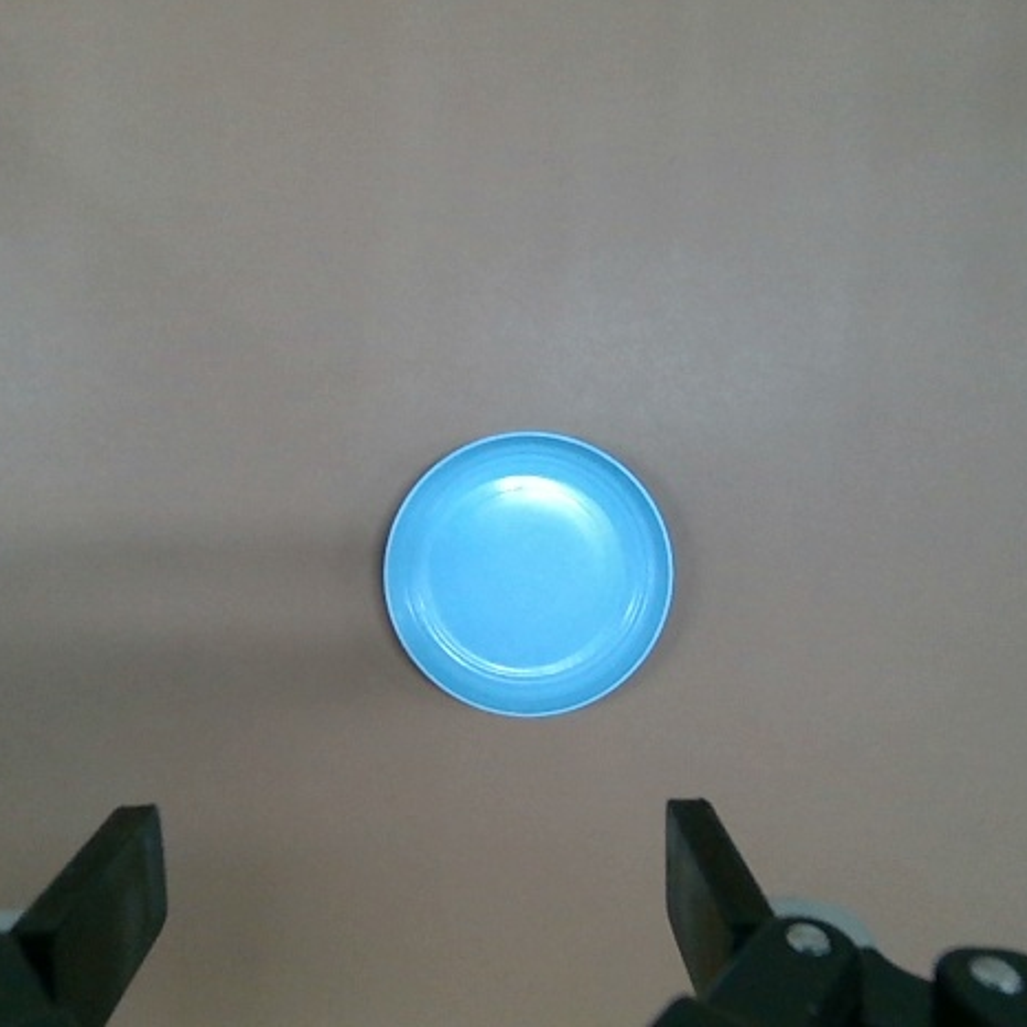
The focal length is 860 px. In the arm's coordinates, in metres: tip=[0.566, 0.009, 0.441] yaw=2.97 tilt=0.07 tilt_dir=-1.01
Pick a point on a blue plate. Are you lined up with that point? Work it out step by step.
Blue plate: at (530, 569)
Going straight down, the gripper lands at: (480, 545)
Offset right in the image: about 0.034 m
Offset up in the image: about -0.017 m
Image right, in the arm's axes = (cos(yaw), sin(yaw)) = (cos(2.97), sin(2.97)) = (-0.985, 0.171)
Image up, in the arm's axes = (-sin(yaw), cos(yaw)) = (-0.171, -0.985)
Move = offset right * image right + offset up * image up = 0.034 * (-0.985, 0.171) + (-0.017) * (-0.171, -0.985) = (-0.031, 0.023) m
Goal = tip + move = (0.566, 0.009) + (-0.031, 0.023) = (0.535, 0.032) m
Distance to move = sqrt((-0.031)^2 + 0.023^2) = 0.039 m
Lined up (within 0.02 m)? 0.039 >= 0.02, so no
